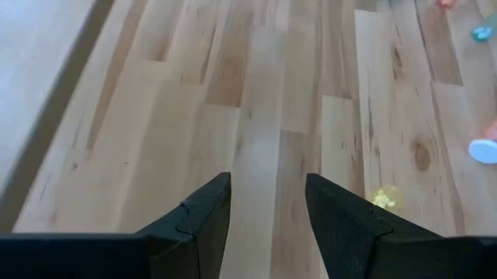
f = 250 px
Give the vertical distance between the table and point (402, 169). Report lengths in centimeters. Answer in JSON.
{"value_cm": 0.0}

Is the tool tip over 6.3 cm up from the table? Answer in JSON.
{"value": true}

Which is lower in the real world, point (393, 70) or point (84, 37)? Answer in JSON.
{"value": "point (393, 70)"}

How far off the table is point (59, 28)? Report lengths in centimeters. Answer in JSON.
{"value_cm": 14.5}

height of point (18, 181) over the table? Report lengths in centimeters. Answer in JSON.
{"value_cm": 14.2}

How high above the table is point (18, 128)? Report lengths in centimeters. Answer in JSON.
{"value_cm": 14.6}

